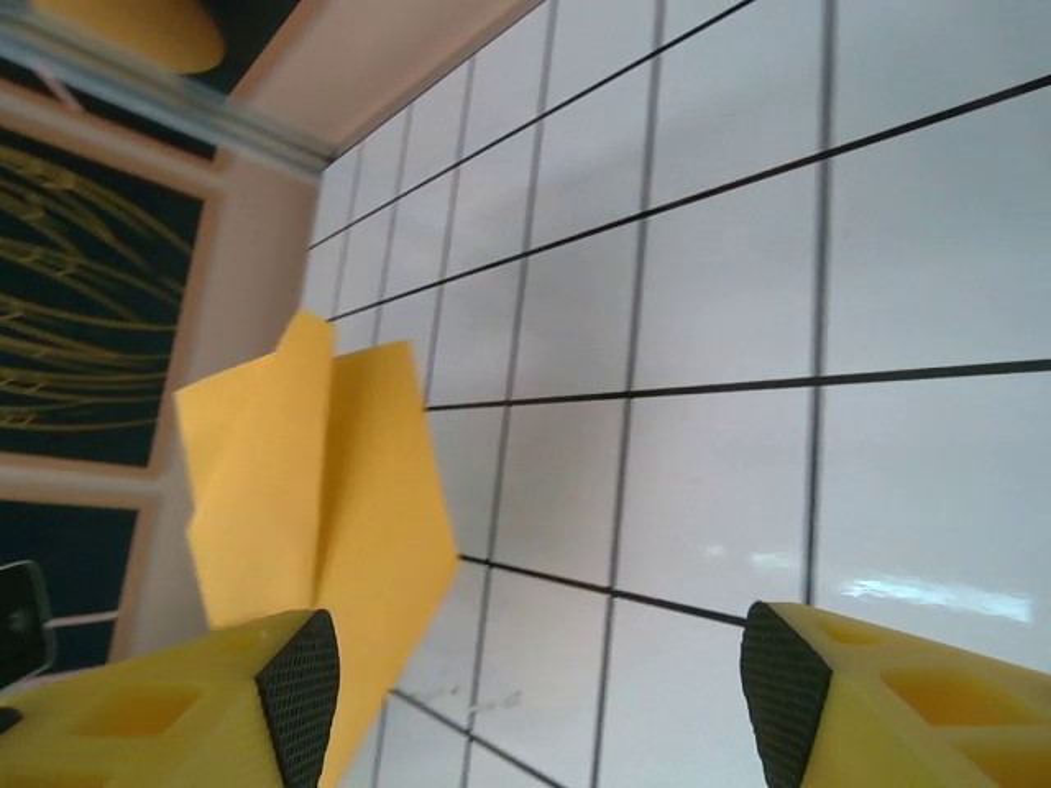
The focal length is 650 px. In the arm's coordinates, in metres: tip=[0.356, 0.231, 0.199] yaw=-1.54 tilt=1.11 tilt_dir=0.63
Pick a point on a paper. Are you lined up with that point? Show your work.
Paper: at (321, 476)
Where the gripper would land, going straight down: (977, 637)
Error right in the image ≈ -0.152 m
Error up in the image ≈ 0.060 m
Image right, in the arm's axes = (cos(yaw), sin(yaw)) = (cos(-1.54), sin(-1.54)) = (0.031, -1.000)
Image up, in the arm's axes = (-sin(yaw), cos(yaw)) = (1.000, 0.031)
Move = error right × image right + error up × image up = -0.152 × (0.031, -1.000) + 0.060 × (1.000, 0.031) = (0.055, 0.154) m
New position = tip + move = (0.356, 0.231) + (0.055, 0.154) = (0.411, 0.385) m
Length of the move = √(0.055² + 0.154²) = 0.164 m
Lined up (within 0.02 m)? 0.164 ≥ 0.02, so no
